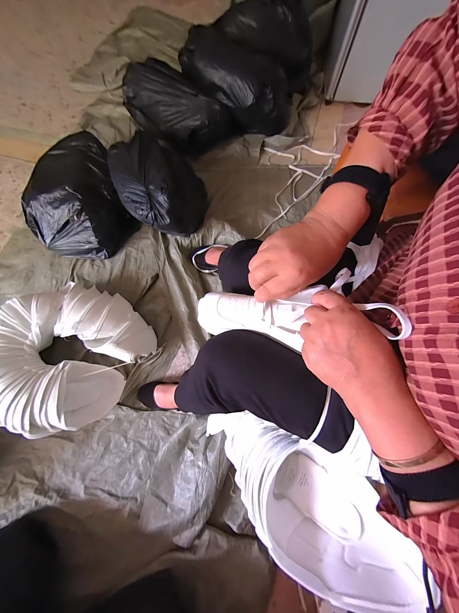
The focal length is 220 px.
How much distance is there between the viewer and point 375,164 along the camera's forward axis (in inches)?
9.59

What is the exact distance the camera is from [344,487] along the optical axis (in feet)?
1.14

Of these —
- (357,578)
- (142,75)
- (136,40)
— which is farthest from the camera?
(136,40)

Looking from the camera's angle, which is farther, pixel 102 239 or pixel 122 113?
pixel 122 113

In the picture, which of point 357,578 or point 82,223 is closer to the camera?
point 357,578

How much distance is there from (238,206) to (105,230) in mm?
548

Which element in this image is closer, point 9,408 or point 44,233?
point 9,408

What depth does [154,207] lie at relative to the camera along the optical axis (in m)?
0.70

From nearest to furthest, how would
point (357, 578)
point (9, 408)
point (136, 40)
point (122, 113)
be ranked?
point (357, 578)
point (9, 408)
point (122, 113)
point (136, 40)

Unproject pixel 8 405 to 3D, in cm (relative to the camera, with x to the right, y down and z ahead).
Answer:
(-63.0, 28.2, 61.6)

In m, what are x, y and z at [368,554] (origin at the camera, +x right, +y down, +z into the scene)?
(0.199, 0.353, 0.308)

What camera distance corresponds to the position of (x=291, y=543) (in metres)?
0.34

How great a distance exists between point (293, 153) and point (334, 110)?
385mm

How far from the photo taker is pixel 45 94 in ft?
4.00

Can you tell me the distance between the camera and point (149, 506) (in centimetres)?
66.0

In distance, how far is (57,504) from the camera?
26.75 inches

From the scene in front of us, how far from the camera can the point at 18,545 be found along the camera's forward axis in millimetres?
596

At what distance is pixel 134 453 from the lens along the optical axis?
719 millimetres

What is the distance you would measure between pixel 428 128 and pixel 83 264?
1071mm

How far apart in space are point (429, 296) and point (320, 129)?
1274 millimetres

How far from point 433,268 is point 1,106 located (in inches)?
81.23

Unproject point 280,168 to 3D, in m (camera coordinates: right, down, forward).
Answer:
(0.241, -0.650, 1.019)

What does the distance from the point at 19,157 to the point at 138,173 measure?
0.92m
